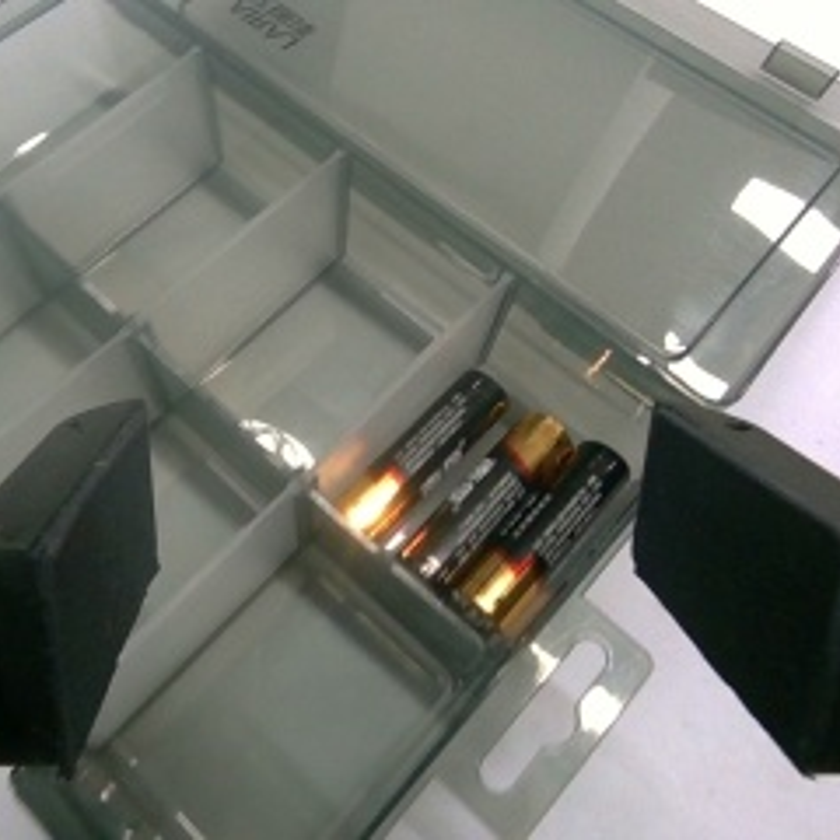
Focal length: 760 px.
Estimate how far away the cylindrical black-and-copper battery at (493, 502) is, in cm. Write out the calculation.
True size ≈ 1.2 cm
Opposite edges: (468, 477), (508, 517)
Apparent size = √((508 - 468)² + (517 - 477)²) = 57 px
Distance from the camera = focal length · true size / apparent size = 760 · 1.2 / 57 = 16.0 cm
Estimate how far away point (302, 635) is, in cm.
17.0
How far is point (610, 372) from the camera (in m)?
0.162
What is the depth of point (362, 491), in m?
0.167
